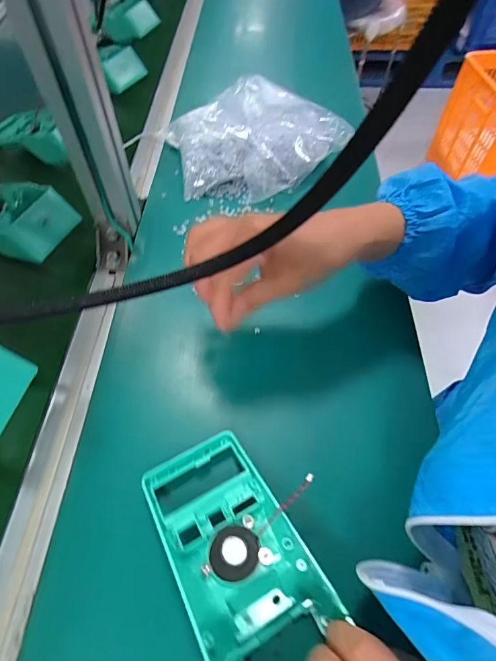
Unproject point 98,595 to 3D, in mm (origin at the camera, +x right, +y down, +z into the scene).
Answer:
(-110, 193, 290)

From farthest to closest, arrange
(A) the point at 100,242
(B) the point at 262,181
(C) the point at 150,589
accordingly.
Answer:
(B) the point at 262,181 > (A) the point at 100,242 > (C) the point at 150,589

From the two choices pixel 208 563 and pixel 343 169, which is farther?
pixel 343 169

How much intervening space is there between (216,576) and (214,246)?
224 millimetres

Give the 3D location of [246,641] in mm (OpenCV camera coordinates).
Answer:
(-2, 196, 258)

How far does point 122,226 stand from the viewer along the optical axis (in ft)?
1.355

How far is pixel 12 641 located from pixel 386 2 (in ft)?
6.657

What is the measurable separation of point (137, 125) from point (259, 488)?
60.6 cm

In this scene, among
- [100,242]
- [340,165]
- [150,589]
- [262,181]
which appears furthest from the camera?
[340,165]

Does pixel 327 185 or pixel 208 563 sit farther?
pixel 327 185

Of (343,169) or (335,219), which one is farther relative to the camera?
(343,169)

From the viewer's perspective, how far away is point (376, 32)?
1.551 meters

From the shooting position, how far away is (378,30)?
1.547 metres

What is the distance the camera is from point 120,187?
0.388 metres

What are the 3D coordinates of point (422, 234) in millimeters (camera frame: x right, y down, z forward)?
(137, -77, 316)

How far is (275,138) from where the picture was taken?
1.615 ft

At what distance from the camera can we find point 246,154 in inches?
19.10

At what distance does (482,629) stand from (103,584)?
247 mm

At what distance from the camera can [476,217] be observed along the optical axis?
320 millimetres

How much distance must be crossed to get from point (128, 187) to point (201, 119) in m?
0.186

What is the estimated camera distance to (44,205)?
41.5cm

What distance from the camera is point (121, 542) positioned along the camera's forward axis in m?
0.310

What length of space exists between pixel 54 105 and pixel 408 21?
7.095ft
